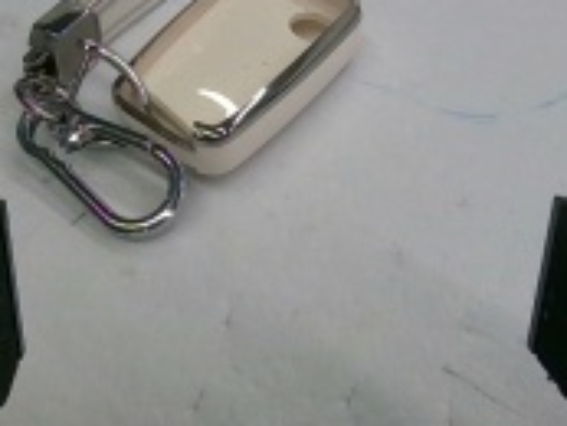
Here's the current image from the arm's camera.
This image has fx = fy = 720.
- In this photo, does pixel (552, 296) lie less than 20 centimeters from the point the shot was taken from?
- yes
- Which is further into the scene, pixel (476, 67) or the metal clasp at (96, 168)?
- pixel (476, 67)
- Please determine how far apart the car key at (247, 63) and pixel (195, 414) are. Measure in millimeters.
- 91 millimeters
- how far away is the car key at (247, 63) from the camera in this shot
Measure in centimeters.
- 18.0 centimeters
